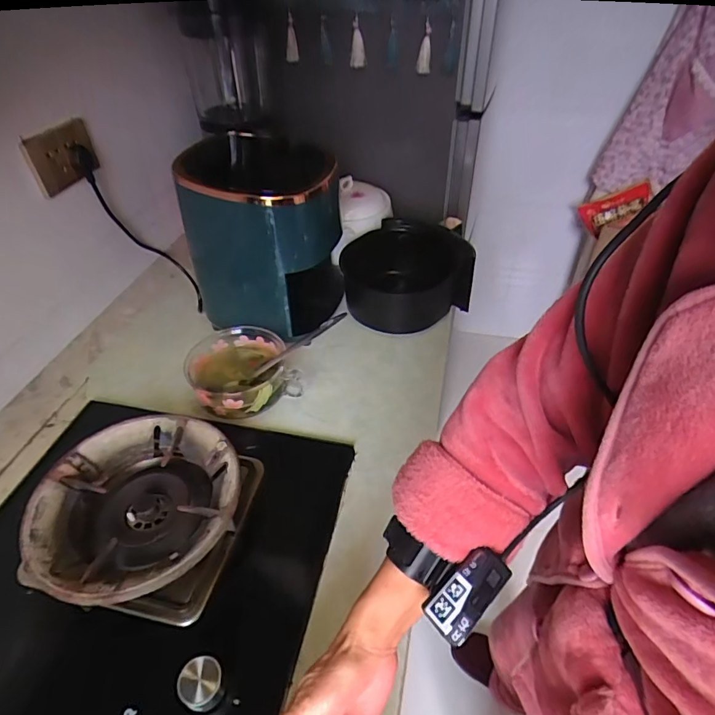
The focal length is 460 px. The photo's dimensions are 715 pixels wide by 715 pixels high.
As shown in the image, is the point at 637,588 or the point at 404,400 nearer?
the point at 637,588

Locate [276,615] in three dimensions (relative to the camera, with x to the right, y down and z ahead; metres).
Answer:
(-0.171, 0.543, 0.977)

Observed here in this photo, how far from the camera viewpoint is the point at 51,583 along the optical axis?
18.07 inches

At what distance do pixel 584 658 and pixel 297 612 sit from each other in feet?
2.625

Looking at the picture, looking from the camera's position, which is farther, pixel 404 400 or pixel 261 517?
pixel 261 517

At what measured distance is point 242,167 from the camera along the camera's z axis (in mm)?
886

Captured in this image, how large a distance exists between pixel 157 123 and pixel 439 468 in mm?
785

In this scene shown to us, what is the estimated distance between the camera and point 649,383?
20.7cm

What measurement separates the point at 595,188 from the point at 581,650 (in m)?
1.418

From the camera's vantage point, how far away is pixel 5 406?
62.7 centimetres

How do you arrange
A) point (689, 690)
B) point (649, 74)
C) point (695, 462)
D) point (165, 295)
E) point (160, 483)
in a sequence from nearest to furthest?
1. point (695, 462)
2. point (689, 690)
3. point (160, 483)
4. point (165, 295)
5. point (649, 74)

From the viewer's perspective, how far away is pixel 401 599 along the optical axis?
37.3cm

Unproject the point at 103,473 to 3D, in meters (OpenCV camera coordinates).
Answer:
(-0.318, 0.145, 0.579)

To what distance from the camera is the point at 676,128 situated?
1205 mm

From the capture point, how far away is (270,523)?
1020mm

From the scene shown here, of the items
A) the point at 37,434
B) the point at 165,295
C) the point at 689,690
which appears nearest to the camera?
the point at 689,690

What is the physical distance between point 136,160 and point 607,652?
3.107 ft

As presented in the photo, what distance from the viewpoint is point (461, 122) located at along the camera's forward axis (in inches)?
35.96

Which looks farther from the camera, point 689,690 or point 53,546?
point 53,546

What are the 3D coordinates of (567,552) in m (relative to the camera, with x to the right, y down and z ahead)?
(0.180, 0.167, 0.397)

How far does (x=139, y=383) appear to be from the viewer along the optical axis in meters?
0.742

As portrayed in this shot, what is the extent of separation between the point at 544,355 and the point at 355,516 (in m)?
0.345

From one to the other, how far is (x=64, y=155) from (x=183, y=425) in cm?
42.4
